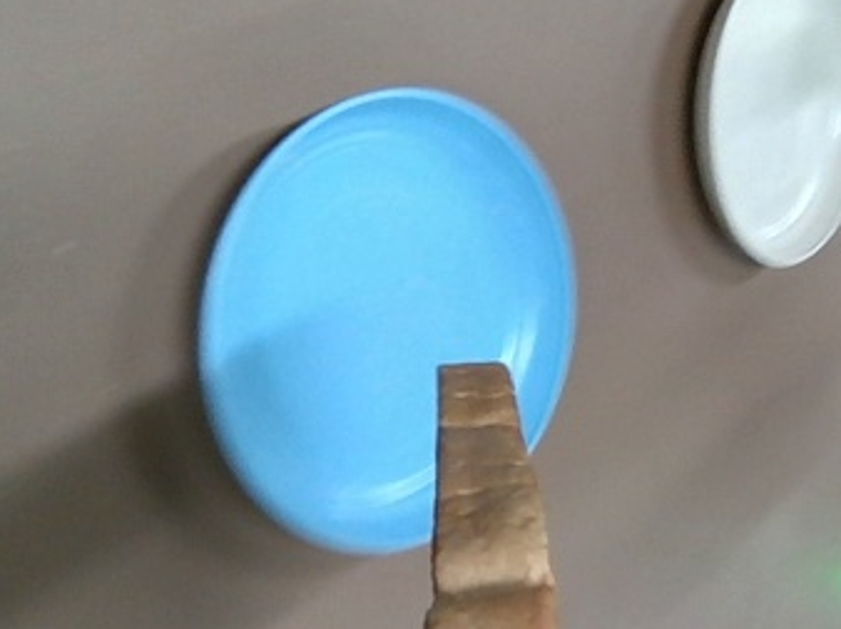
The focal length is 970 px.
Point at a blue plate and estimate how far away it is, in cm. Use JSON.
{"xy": [394, 242], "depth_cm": 43.2}
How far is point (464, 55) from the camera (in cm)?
45.0
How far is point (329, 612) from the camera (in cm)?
45.0
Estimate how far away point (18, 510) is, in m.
0.340
